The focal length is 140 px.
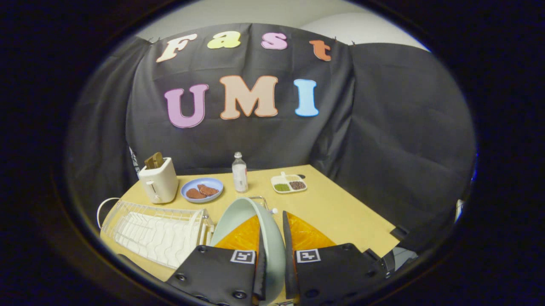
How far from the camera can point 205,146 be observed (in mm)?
795

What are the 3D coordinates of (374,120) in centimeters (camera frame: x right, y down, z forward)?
(72.5, -31.7, 79.5)

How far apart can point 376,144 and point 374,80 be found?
1.994 ft

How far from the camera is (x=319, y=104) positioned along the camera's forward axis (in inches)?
35.23

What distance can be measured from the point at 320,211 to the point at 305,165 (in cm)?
46.1

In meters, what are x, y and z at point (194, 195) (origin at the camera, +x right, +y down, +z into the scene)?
(-0.342, 0.181, 0.504)

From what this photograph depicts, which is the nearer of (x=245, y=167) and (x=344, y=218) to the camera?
(x=344, y=218)

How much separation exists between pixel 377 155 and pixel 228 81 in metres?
1.141

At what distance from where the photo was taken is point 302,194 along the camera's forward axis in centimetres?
59.2

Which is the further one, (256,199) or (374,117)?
(374,117)

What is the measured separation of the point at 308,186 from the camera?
0.653 metres

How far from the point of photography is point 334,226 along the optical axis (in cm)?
39.9

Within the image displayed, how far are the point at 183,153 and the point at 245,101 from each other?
0.551 metres

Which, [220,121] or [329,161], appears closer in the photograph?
[220,121]

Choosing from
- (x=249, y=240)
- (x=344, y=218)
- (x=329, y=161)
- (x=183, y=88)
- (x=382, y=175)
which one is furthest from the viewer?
(x=329, y=161)

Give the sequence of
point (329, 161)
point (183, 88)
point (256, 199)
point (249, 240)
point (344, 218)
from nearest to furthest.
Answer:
point (249, 240), point (344, 218), point (256, 199), point (183, 88), point (329, 161)

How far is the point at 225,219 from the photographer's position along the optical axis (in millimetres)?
196

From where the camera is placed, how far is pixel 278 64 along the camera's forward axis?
749 millimetres

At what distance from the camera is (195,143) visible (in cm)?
77.1

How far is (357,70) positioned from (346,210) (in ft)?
4.153

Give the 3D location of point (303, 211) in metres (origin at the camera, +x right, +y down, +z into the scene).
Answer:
(0.106, 0.229, 0.486)

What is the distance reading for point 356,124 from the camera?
0.939m

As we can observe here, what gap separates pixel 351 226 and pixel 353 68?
135.2 cm
